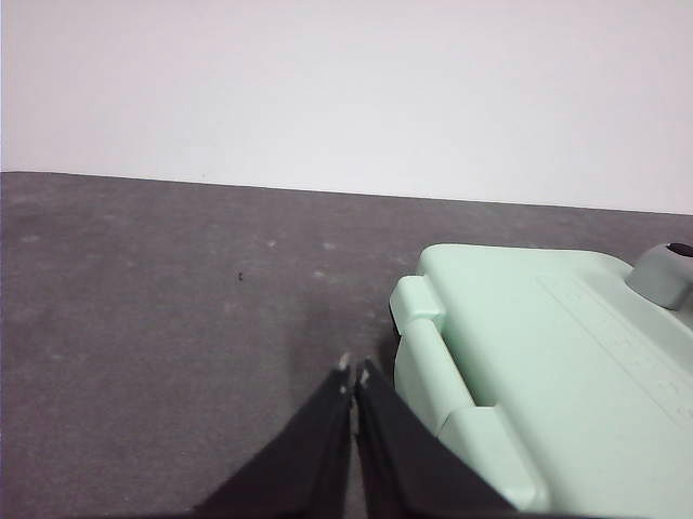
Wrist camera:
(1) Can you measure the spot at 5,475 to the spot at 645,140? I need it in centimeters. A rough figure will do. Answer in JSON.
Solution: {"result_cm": 88}
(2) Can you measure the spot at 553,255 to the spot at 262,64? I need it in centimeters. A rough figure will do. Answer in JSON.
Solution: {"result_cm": 47}
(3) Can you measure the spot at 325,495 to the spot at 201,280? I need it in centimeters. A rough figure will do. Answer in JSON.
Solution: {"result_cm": 40}
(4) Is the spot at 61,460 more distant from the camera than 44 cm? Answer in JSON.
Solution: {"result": false}
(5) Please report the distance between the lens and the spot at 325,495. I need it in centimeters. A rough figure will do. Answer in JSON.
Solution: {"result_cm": 8}
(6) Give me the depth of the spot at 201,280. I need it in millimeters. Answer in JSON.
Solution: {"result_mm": 454}
